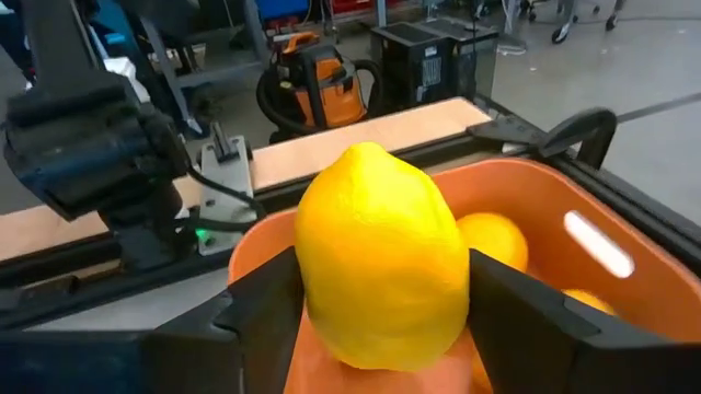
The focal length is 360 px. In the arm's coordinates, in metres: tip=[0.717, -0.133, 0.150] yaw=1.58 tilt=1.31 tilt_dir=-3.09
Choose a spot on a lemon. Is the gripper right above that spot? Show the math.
Lemon: at (381, 255)
Going straight down, the gripper lands at: (385, 259)
Error right in the image ≈ 0.000 m
Error up in the image ≈ -0.016 m
Image right, in the arm's axes = (cos(yaw), sin(yaw)) = (cos(1.58), sin(1.58)) = (-0.009, 1.000)
Image up, in the arm's axes = (-sin(yaw), cos(yaw)) = (-1.000, -0.009)
Move = error right × image right + error up × image up = 0.000 × (-0.009, 1.000) + (-0.016) × (-1.000, -0.009) = (0.016, 0.000) m
Target = tip + move = (0.717, -0.133) + (0.016, 0.000) = (0.733, -0.133) m
Distance to move = √(0.016² + 0.000²) = 0.016 m
Lined up (within 0.02 m)? 0.016 < 0.02, so yes
